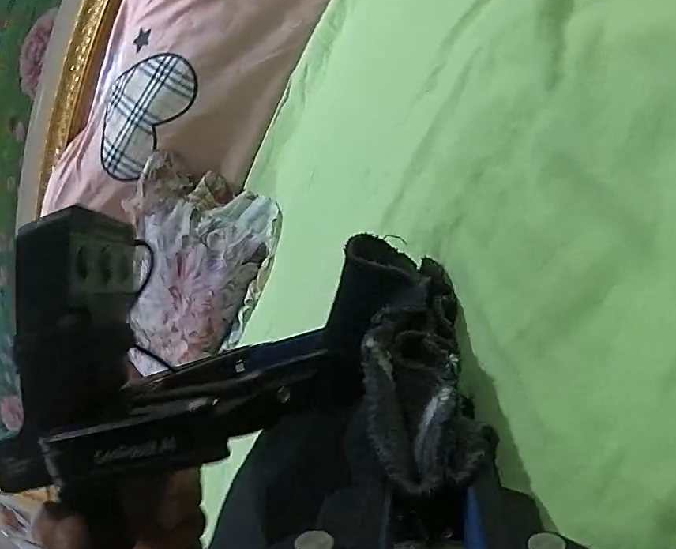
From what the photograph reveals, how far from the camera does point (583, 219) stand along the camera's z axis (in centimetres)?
10.9

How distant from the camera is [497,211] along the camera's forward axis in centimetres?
14.7

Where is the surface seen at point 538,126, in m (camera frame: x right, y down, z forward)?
(0.060, -0.047, 0.137)

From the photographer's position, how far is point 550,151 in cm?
12.9

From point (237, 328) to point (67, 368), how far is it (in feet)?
1.644

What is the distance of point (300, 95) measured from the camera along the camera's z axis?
23.84 inches

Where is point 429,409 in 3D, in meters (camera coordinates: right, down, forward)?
(0.022, 0.033, 0.115)

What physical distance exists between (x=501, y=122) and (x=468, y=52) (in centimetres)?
8.2

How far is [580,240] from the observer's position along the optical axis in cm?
10.8

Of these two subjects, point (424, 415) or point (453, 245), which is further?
point (453, 245)

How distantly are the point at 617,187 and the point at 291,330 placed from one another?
33.3 cm

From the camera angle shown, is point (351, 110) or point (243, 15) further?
point (243, 15)

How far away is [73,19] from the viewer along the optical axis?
28.23 inches

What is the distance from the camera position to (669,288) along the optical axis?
80 mm

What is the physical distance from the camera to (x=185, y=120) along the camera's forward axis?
662 mm

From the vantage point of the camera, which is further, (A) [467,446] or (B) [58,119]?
(B) [58,119]

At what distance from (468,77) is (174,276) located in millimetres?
560
